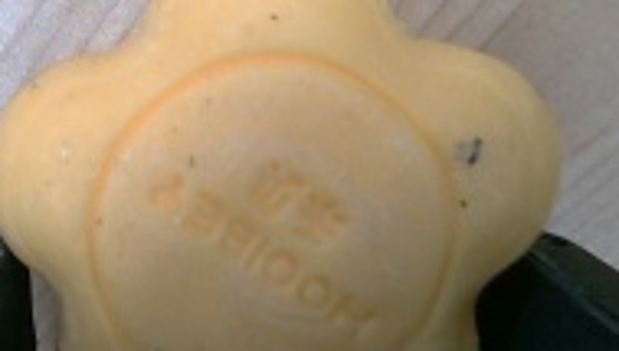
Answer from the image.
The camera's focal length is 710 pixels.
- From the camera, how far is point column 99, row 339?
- 6.6cm
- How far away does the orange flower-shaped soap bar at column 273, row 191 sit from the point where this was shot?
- 6.5cm
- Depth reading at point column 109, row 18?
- 10.0cm
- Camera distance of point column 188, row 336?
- 6.6cm
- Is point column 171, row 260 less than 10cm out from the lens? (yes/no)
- yes
